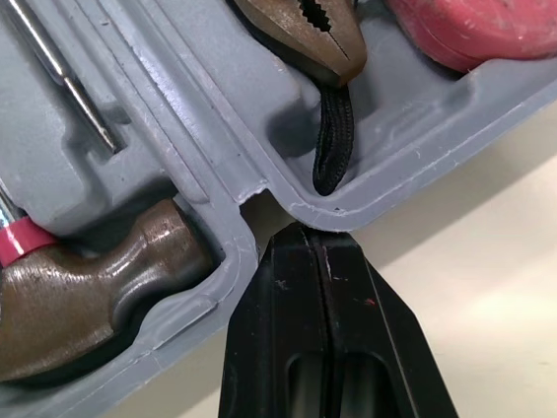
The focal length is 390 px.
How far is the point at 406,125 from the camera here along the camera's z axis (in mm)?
88

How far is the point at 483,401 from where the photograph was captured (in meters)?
0.088

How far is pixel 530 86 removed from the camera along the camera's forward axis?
0.079m

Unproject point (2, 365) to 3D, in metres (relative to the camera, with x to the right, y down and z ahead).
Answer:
(-0.057, 0.032, 0.078)

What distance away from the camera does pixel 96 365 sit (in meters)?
0.083

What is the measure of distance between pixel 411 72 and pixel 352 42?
17 millimetres

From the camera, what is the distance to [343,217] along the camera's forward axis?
79mm

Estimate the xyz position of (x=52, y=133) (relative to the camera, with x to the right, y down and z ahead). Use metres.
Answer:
(-0.053, -0.018, 0.088)

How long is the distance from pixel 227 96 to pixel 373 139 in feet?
0.114

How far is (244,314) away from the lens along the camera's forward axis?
0.068m

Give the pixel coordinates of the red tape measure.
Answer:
(508, 6)

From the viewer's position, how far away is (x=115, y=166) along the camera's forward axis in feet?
0.284

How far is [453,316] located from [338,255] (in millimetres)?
33

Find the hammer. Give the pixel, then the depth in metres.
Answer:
(92, 281), 0.081 metres

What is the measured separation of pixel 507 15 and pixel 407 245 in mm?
52

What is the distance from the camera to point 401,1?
0.283 feet
